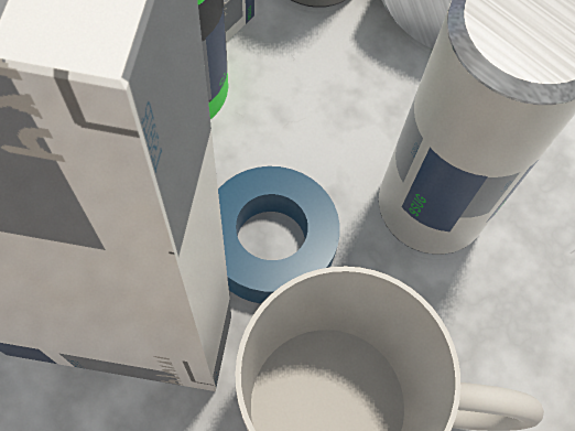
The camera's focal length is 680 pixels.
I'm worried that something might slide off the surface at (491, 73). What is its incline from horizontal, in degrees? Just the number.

45

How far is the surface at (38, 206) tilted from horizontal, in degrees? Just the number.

90

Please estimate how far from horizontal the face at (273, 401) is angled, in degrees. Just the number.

0

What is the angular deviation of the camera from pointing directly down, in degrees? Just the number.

24

